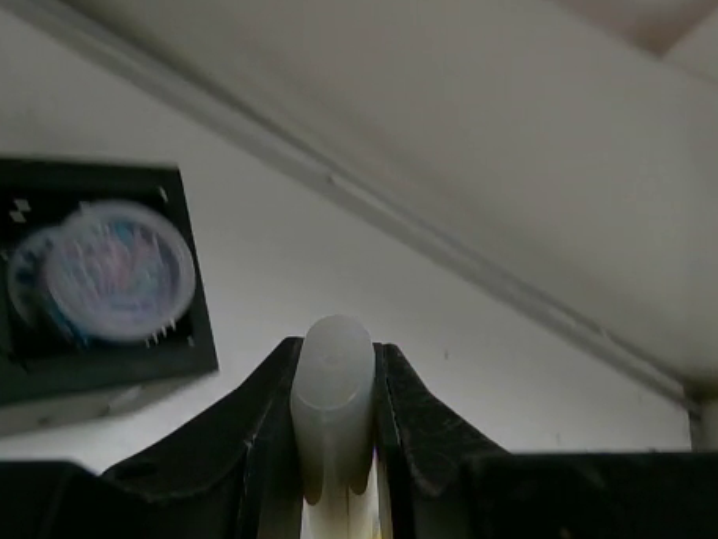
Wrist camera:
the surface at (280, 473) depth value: 0.07 meters
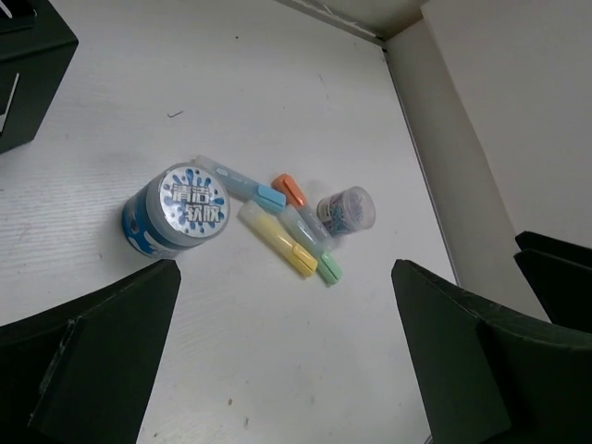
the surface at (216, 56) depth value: 0.43 meters
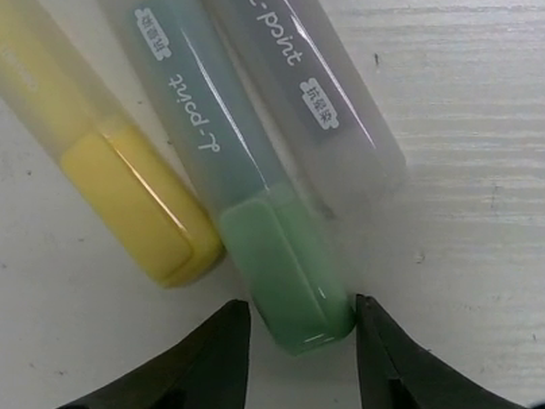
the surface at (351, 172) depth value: 0.14 meters
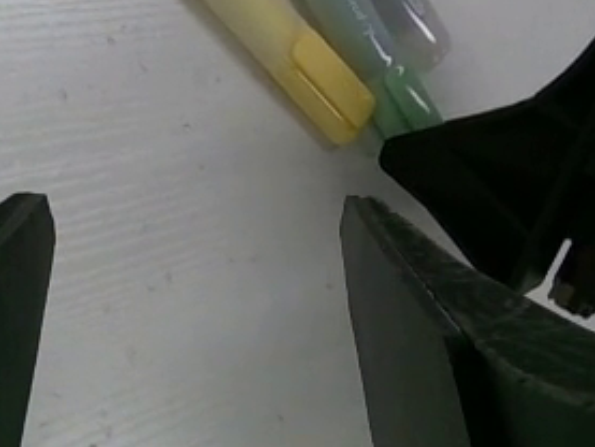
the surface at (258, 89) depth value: 0.30 meters
